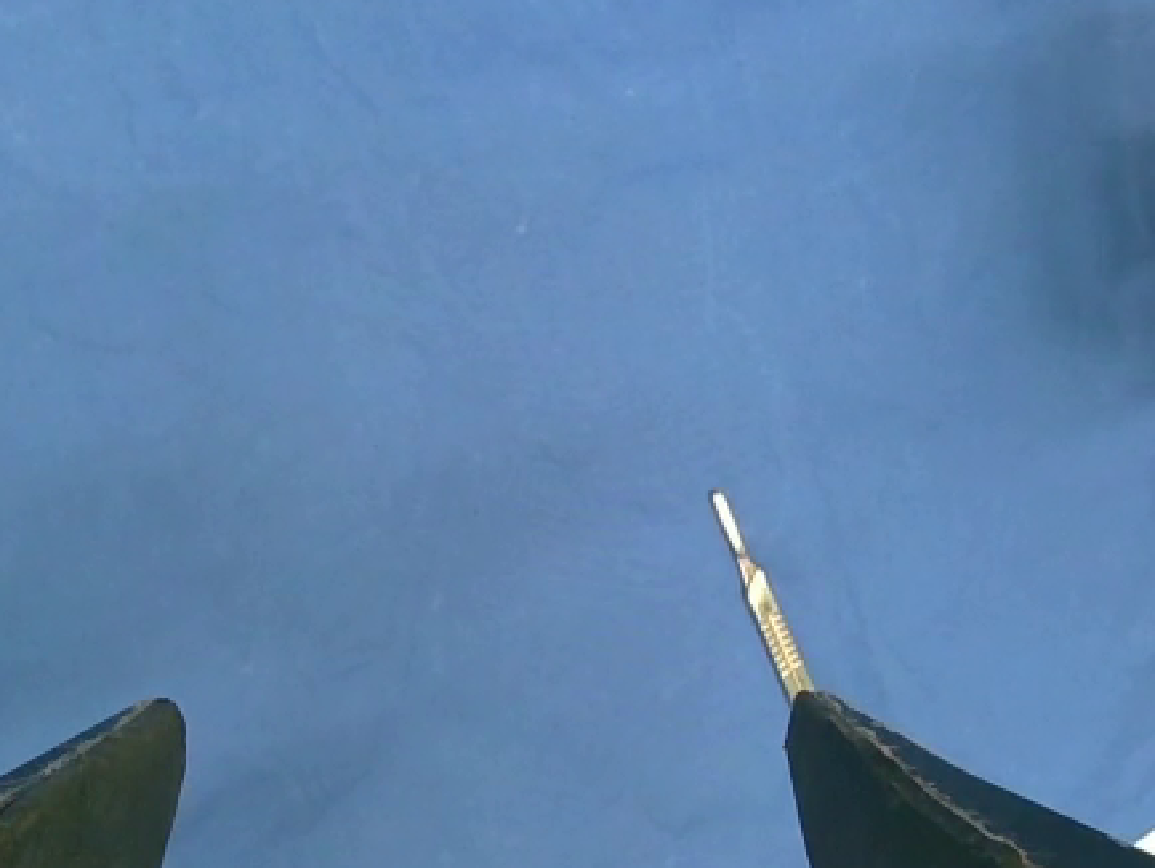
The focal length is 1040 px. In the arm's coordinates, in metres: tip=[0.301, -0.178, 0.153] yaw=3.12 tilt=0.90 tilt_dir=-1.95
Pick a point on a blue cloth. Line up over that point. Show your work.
Blue cloth: pixel (256, 310)
Spot straight below the gripper: (294, 622)
Gap right in the image ≈ -0.010 m
Gap up in the image ≈ 0.081 m
Image right, in the arm's axes = (cos(yaw), sin(yaw)) = (cos(3.12), sin(3.12)) = (-1.000, 0.022)
Image up, in the arm's axes = (-sin(yaw), cos(yaw)) = (-0.022, -1.000)
Move = gap right × image right + gap up × image up = -0.010 × (-1.000, 0.022) + 0.081 × (-0.022, -1.000) = (0.008, -0.081) m
New position = tip + move = (0.301, -0.178) + (0.008, -0.081) = (0.309, -0.259) m
Length of the move = √(0.008² + (-0.081)²) = 0.081 m
Lined up before the move (within 0.02 m)? 0.081 ≥ 0.02, so no
